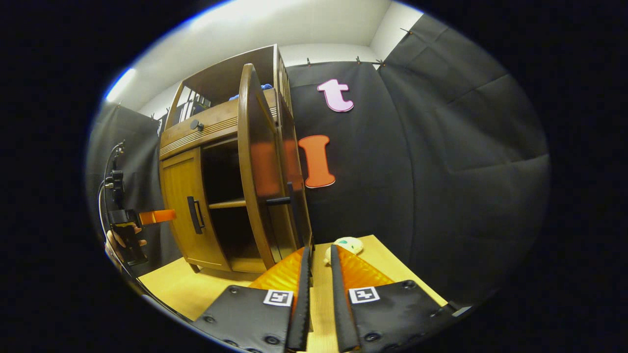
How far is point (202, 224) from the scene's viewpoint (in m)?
0.424

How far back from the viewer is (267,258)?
0.456 feet

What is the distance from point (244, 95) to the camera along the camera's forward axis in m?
0.137

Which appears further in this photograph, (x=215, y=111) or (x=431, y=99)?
(x=431, y=99)

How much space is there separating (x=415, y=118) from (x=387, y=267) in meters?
0.921

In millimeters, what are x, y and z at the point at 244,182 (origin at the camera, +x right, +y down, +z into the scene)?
(-67, 2, 138)

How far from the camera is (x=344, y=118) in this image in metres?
0.882

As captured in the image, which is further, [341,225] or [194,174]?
[341,225]

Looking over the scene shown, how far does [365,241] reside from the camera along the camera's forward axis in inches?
31.14

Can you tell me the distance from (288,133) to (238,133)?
42.6 cm

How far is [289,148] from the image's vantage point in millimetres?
535

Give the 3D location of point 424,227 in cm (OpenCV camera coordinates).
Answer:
(66.2, 32.7, 74.5)

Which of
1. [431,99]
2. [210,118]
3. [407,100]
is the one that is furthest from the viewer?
[407,100]

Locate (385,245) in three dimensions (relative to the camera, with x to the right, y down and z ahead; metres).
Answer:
(0.457, 0.480, 0.859)

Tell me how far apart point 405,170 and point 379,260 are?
1.979 feet

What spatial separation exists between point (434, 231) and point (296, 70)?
1543 millimetres

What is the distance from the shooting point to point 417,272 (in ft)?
2.347

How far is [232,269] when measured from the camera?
44.4 cm

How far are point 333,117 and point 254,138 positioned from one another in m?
0.834

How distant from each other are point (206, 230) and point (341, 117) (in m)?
0.950

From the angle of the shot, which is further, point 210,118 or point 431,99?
point 431,99

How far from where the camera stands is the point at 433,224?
685 mm

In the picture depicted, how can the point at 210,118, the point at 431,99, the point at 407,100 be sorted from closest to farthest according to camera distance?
1. the point at 210,118
2. the point at 431,99
3. the point at 407,100
